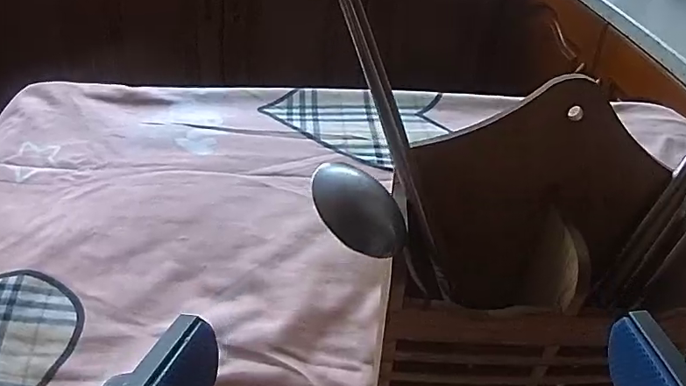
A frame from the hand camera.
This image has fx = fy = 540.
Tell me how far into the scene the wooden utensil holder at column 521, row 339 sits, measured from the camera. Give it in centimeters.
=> Around 20.7 centimeters.
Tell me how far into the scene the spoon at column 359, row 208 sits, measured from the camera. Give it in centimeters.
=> Around 16.2 centimeters.
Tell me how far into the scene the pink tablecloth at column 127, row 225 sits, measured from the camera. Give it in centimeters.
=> Around 35.6 centimeters.
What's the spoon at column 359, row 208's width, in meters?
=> About 0.022 meters across.
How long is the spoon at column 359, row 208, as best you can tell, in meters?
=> I'd put the spoon at column 359, row 208 at 0.036 meters.
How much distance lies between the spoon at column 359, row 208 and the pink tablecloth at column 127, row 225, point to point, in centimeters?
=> Approximately 27.3 centimeters.
